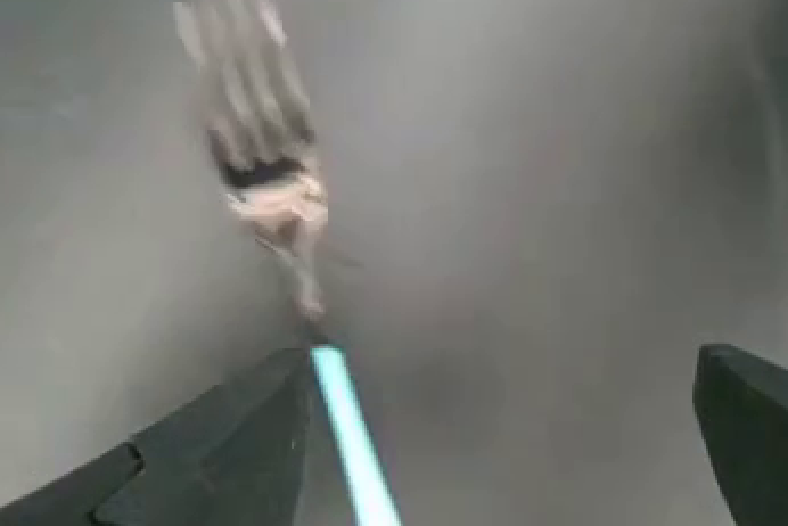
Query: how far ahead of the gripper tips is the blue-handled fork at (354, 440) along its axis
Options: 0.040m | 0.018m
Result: 0.040m
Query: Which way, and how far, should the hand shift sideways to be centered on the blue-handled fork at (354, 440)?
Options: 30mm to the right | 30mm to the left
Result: 30mm to the left
